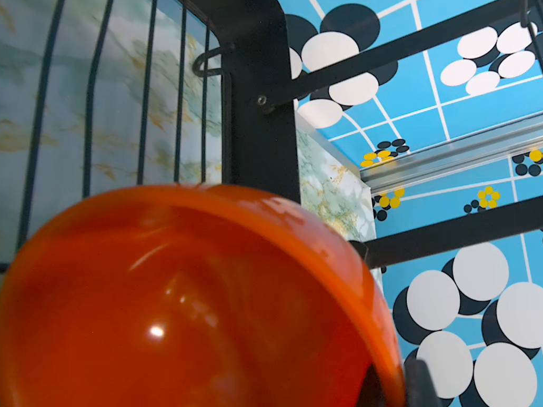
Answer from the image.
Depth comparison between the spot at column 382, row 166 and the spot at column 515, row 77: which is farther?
The spot at column 382, row 166.

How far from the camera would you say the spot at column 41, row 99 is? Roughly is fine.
About 7 inches.

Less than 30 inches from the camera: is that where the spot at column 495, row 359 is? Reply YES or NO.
YES.

